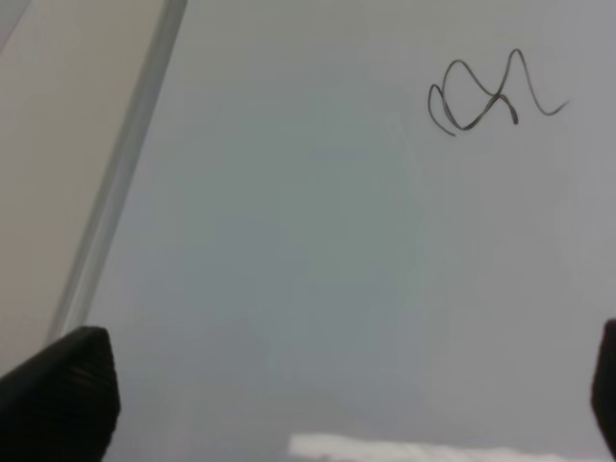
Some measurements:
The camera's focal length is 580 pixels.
Find the distance between the notes seen at column 492, row 95 and the camera. Report lengths in metres.
Answer: 0.424
So how far away from us is pixel column 383, row 351 in this picture in metres?
Answer: 0.328
depth from camera for pixel column 573, row 413
Report lengths in metres.
Answer: 0.312
Quick one: depth of pixel column 280, row 243 in metres?
Answer: 0.363
Say whether pixel column 583, row 384 sits closer to the lens than pixel column 81, row 127 does. Write 1 for yes and 0 for no.
Answer: 1
Of pixel column 363, row 107 and pixel column 181, row 356, which is a longer way from the camera?
Answer: pixel column 363, row 107
How far would I have to move to get from the notes seen at column 492, row 95 to pixel column 181, row 356 in a straight line in metres?
Answer: 0.281
distance from pixel column 383, row 351 to pixel column 363, row 107 in metres?
Answer: 0.181
